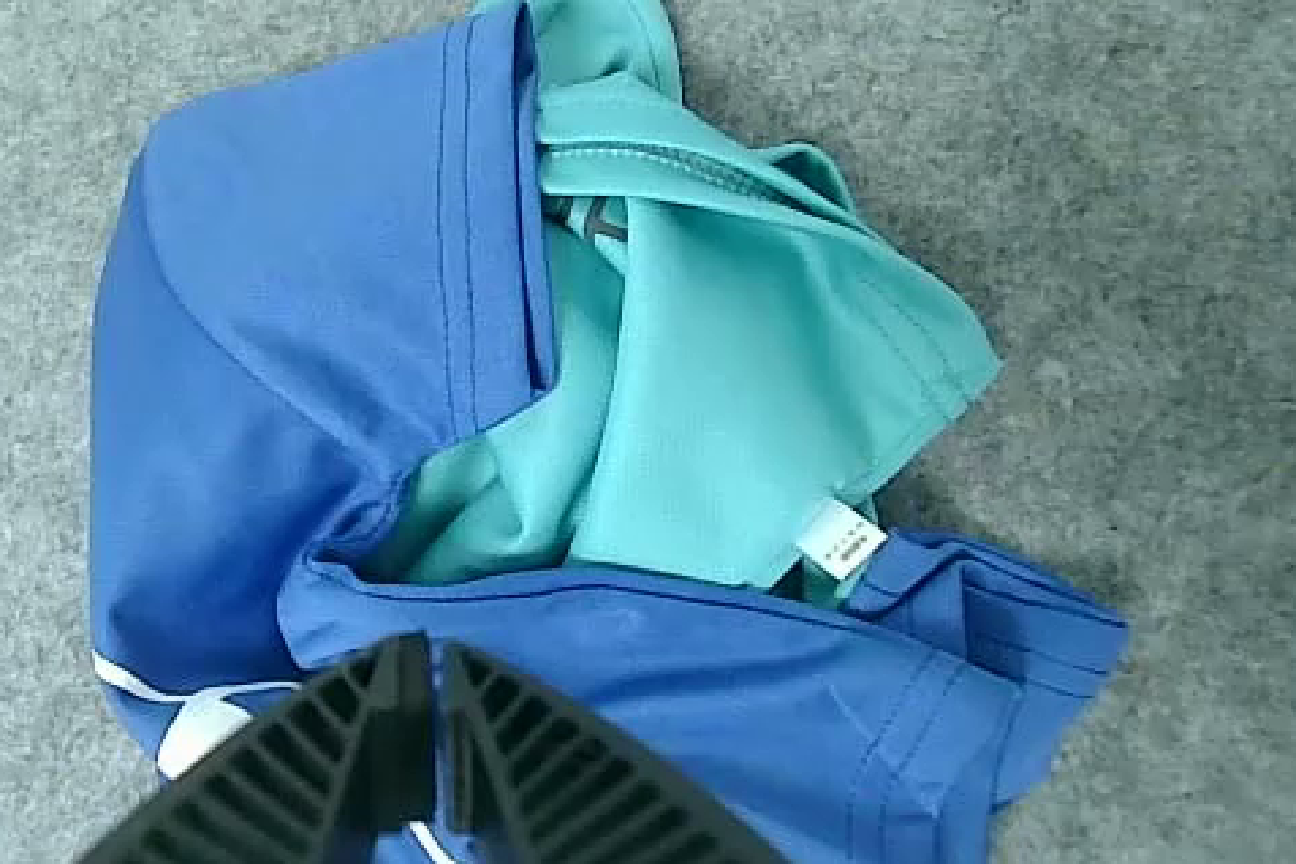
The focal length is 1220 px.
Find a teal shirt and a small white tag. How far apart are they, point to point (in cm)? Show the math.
Teal shirt: pixel (759, 360), depth ≈ 25.4 cm
Small white tag: pixel (838, 539), depth ≈ 25.9 cm
Difference across the image ≈ 4.1 cm
Depth difference = 25.9 - 25.4 = 0.5 cm
Distance = √(difference across the image² + depth difference²) = √(4.1² + 0.5²) = 4.1 cm
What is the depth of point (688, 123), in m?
0.263
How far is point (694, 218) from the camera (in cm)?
25.5
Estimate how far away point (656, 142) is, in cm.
25.3
